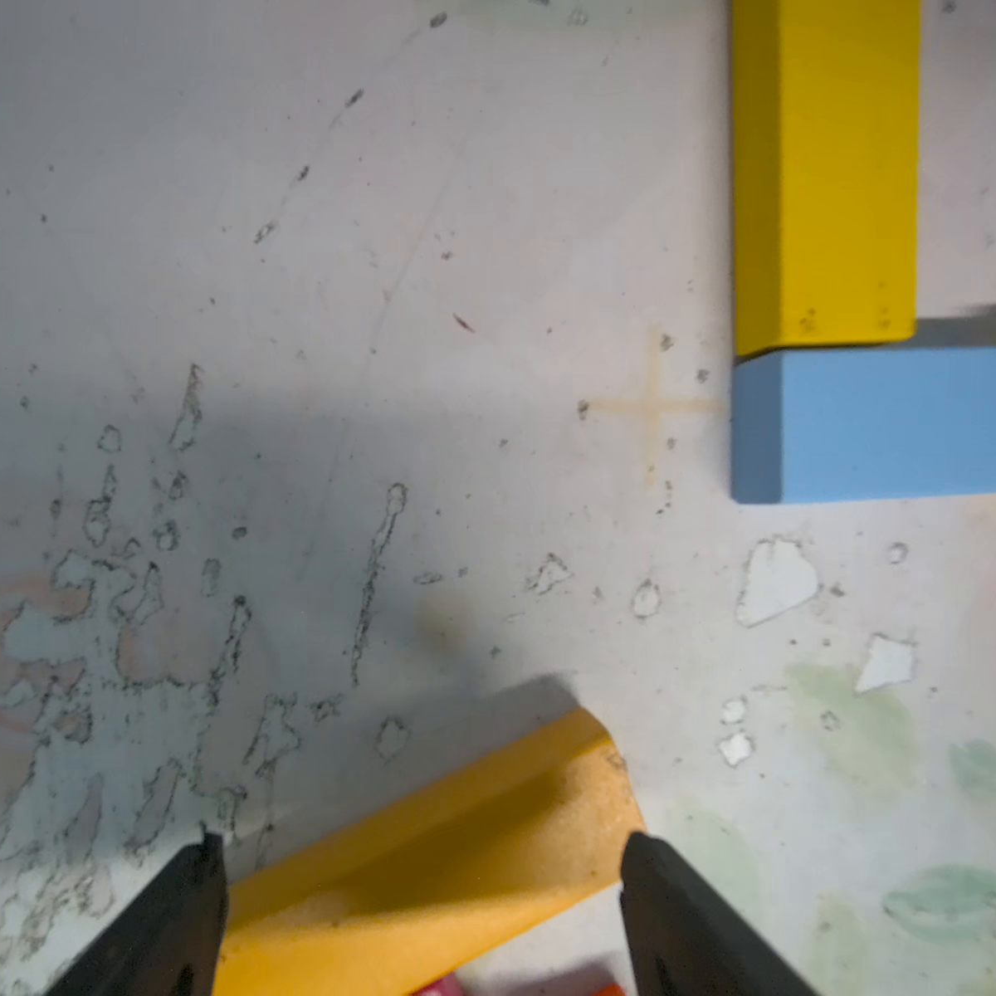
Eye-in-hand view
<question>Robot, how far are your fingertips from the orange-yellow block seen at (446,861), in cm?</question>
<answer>Approximately 2 centimeters.</answer>
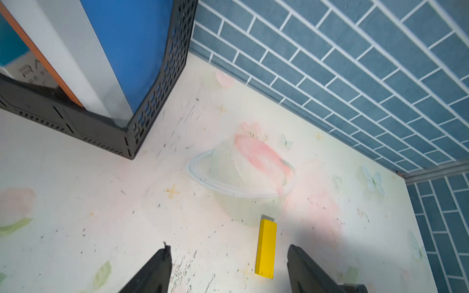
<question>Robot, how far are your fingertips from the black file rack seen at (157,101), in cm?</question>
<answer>Approximately 28 centimeters.</answer>
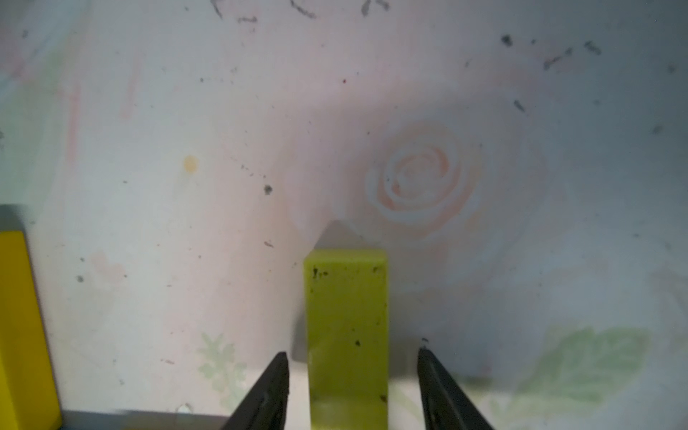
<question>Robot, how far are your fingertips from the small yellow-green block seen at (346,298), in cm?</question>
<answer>Approximately 3 centimeters.</answer>
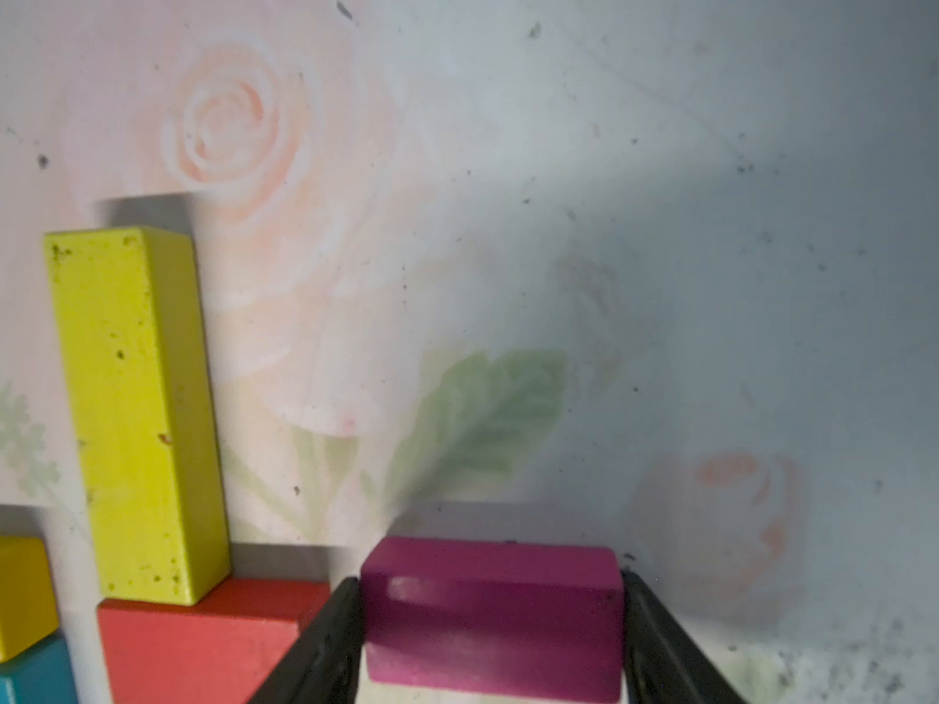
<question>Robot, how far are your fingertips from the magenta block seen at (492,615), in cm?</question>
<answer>Approximately 1 centimeter.</answer>
